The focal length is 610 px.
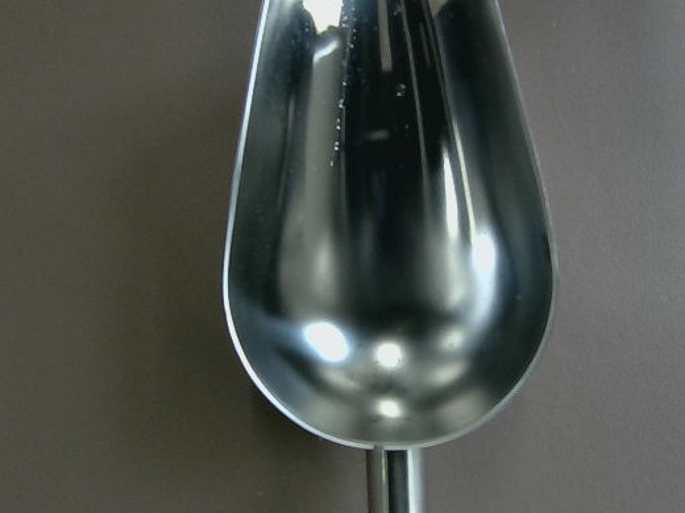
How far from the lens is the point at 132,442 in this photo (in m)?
0.218

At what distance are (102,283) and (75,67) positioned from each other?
0.083 metres

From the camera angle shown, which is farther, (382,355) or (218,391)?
(218,391)

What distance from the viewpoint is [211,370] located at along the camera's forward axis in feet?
0.721

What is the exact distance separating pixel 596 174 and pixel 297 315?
122mm

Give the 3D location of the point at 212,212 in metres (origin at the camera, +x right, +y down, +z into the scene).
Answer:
(-0.048, -0.016, 0.226)

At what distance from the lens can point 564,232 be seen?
21.9cm

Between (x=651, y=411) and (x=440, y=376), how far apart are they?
84 mm

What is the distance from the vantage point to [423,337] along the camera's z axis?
0.616 feet

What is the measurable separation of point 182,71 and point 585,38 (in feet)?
0.500

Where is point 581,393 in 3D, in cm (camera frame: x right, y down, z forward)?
(8.5, 4.9, 21.3)

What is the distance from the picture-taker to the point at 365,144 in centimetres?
18.7

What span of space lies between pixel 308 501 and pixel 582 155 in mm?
159

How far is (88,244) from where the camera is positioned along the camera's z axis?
227 mm

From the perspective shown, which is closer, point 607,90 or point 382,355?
point 382,355

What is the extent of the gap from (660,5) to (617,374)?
5.50 inches

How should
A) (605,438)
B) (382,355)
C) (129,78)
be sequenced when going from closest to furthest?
(382,355) → (605,438) → (129,78)

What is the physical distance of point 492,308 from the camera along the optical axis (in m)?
0.192

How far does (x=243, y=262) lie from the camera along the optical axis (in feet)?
0.633

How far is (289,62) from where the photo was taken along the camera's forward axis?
0.637ft

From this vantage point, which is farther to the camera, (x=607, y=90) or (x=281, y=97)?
(x=607, y=90)

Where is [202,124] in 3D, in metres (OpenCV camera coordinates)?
(-0.052, -0.049, 0.230)

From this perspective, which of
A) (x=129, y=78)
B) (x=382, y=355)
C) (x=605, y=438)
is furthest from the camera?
(x=129, y=78)
